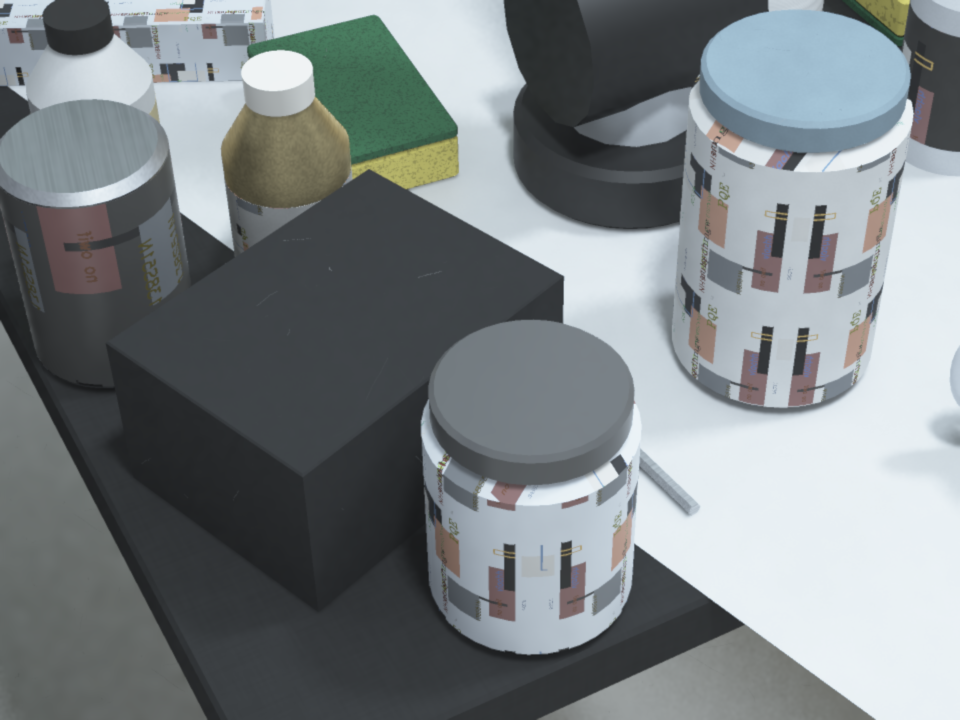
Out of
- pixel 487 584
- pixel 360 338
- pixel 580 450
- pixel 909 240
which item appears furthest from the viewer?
pixel 909 240

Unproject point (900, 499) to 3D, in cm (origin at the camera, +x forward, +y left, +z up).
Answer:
(77.0, -17.5, -5.8)

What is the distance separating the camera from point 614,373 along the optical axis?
0.67m

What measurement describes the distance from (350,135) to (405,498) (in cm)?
24.0

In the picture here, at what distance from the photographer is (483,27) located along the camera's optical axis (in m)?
1.03

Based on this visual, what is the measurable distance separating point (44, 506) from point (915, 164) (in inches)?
42.87

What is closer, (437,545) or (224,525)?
(437,545)

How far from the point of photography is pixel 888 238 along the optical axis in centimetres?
76.7

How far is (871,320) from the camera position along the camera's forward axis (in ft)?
2.61

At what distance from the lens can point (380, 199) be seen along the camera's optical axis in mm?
795

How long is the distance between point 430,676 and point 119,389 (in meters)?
0.17

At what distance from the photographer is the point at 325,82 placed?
3.098ft

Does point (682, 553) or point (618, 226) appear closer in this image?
point (682, 553)

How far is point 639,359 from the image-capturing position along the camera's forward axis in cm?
83.5

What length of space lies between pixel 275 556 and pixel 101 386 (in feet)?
0.47

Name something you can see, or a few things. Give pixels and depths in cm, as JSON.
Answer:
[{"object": "jar", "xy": [531, 485], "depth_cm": 65.0}]

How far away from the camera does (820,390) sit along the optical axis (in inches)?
31.46

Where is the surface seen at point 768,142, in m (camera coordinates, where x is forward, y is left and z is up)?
(0.715, -0.112, 0.084)
